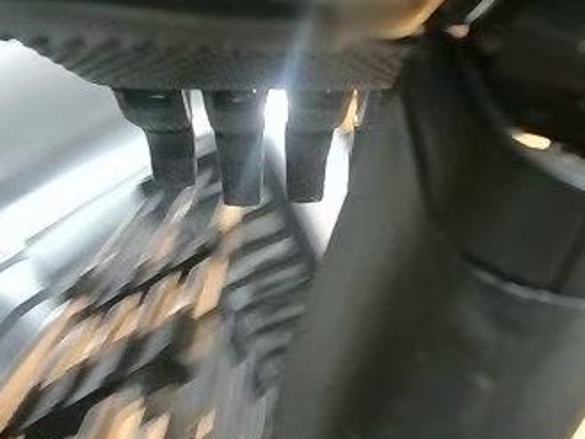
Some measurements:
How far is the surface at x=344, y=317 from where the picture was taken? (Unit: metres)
0.064 m
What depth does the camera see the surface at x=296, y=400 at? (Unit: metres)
0.072 m
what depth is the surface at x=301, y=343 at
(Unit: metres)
0.073 m
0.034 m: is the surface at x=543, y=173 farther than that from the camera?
yes
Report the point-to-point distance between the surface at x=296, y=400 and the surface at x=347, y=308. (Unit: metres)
0.018 m
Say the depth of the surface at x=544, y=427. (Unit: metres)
0.058 m
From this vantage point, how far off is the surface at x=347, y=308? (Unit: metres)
0.063 m
